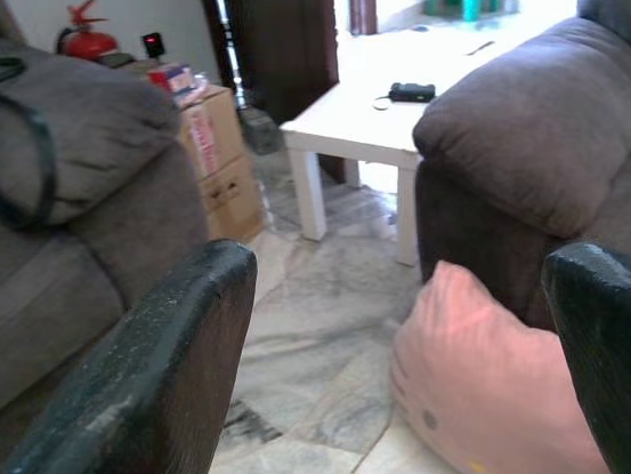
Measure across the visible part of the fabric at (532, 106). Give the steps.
Real size ≈ 24.9 cm
Endpoints: (478, 70), (621, 165)
Size in pixels = sqrt((621 - 478)^2 + (165 - 70)^2) = 172 px
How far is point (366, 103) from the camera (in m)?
1.094
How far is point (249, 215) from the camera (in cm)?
117.7
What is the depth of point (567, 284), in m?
0.090
